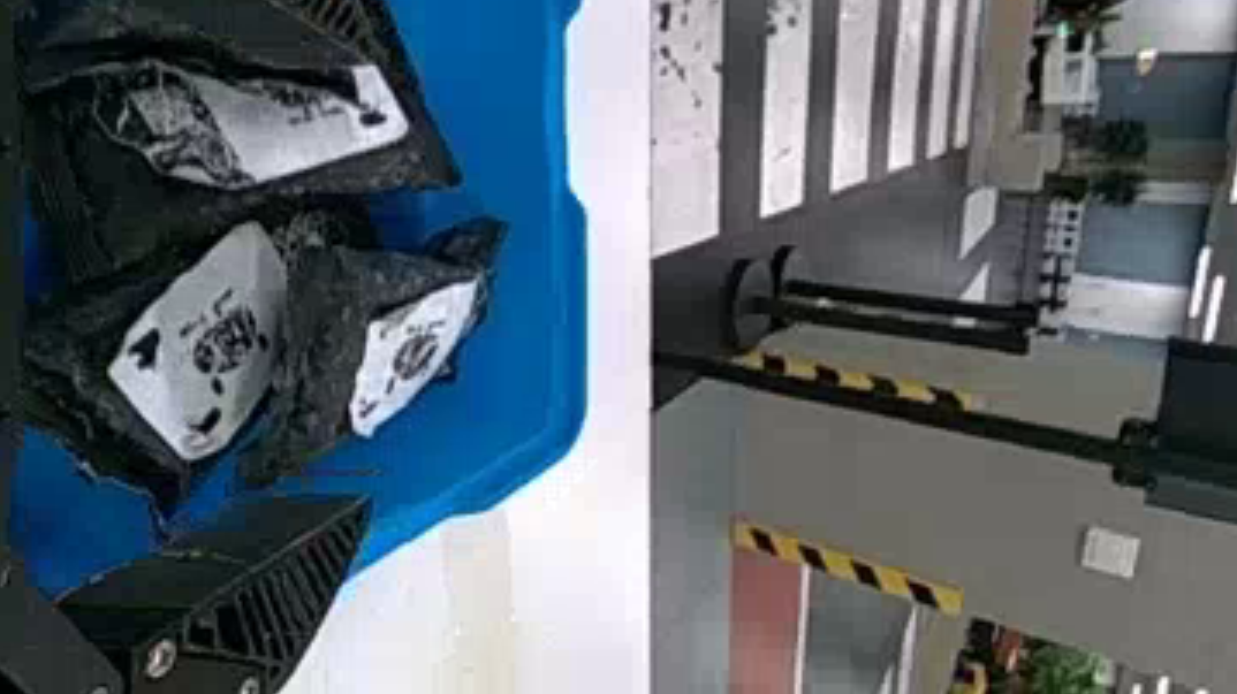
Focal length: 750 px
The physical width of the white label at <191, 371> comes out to 6.3 cm.
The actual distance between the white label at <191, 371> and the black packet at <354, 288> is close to 5.6 cm.
